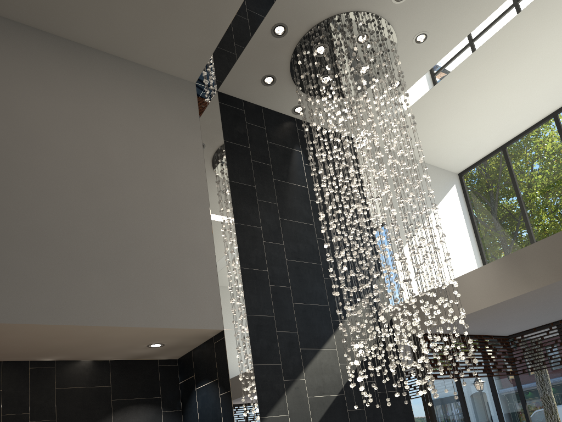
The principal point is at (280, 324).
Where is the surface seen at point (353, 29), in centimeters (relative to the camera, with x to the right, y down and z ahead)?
(82, -333, 535)

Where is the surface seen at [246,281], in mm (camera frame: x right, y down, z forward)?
(-391, -490, 5307)

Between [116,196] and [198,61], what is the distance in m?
2.04

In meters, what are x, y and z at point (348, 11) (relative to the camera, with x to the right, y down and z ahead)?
(0.73, -3.39, 5.12)

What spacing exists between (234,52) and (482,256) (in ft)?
17.5

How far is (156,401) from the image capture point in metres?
5.66

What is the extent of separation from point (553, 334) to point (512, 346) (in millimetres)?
684

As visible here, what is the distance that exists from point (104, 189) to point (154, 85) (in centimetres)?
160

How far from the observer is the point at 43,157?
4424mm

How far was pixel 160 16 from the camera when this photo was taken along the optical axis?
191 inches

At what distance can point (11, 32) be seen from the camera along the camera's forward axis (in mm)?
4631

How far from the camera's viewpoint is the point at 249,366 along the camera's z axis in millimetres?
4992

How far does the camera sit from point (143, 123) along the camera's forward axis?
204 inches

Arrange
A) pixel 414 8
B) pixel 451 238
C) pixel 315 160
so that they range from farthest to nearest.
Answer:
pixel 451 238 > pixel 315 160 > pixel 414 8

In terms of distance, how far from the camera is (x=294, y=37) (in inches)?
210

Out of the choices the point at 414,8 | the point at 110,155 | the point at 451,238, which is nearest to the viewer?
the point at 110,155

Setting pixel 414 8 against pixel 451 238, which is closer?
pixel 414 8

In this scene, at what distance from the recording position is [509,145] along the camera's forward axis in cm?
795

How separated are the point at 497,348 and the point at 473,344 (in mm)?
456

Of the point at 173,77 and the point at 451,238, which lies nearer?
the point at 173,77

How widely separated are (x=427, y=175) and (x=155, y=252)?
2.94 meters

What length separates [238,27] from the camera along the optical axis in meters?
5.12

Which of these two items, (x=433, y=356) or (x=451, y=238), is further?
(x=451, y=238)
